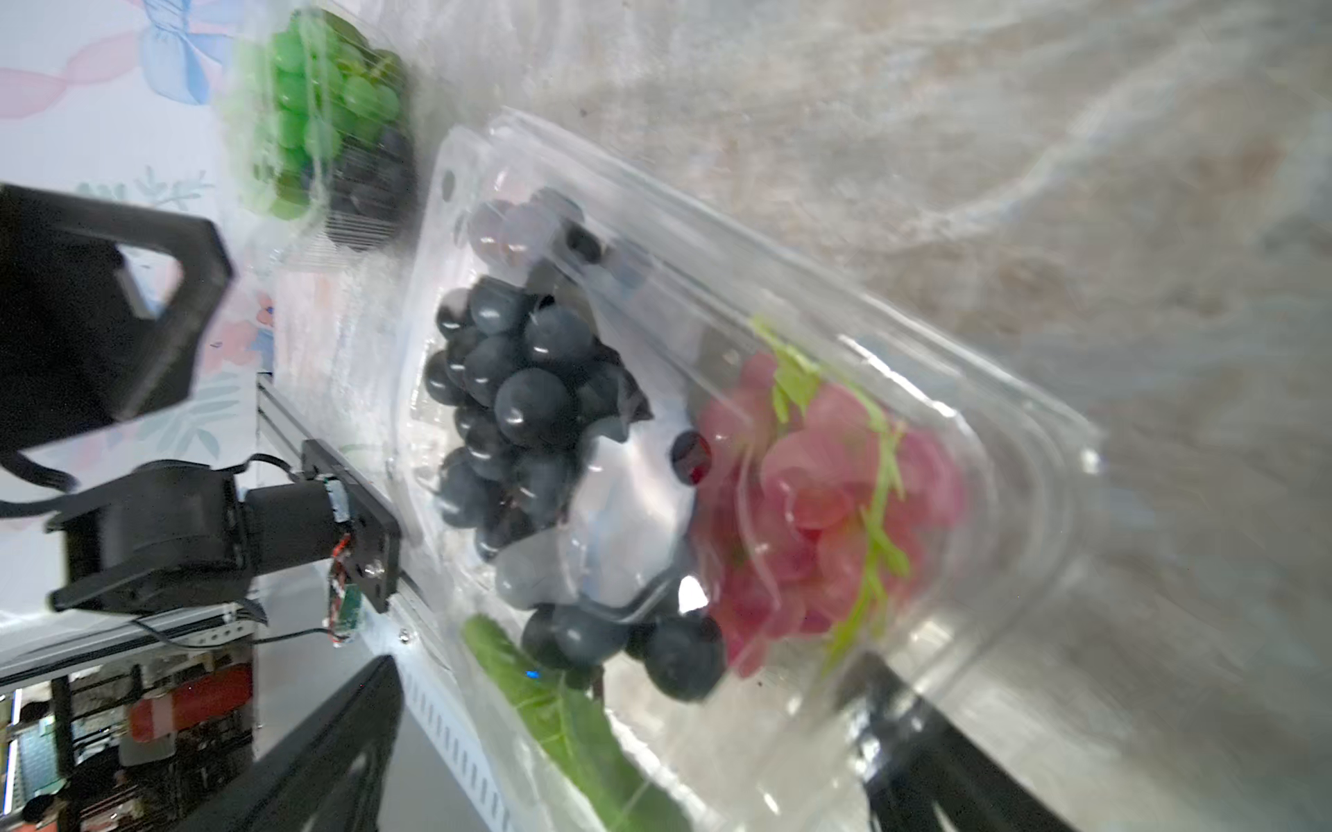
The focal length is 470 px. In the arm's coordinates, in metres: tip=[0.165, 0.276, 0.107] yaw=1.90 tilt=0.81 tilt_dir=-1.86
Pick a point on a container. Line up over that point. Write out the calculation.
Container: at (312, 102)
Going straight down, the gripper lands at: (822, 561)
Error right in the image ≈ -0.293 m
Error up in the image ≈ 0.228 m
Image right, in the arm's axes = (cos(yaw), sin(yaw)) = (cos(1.90), sin(1.90)) = (-0.323, 0.946)
Image up, in the arm's axes = (-sin(yaw), cos(yaw)) = (-0.946, -0.323)
Move = error right × image right + error up × image up = -0.293 × (-0.323, 0.946) + 0.228 × (-0.946, -0.323) = (-0.121, -0.351) m
Goal = tip + move = (0.165, 0.276) + (-0.121, -0.351) = (0.044, -0.075) m
Distance to move = √((-0.121)² + (-0.351)²) = 0.371 m
Lined up before moving (within 0.02 m)? 0.371 ≥ 0.02, so no
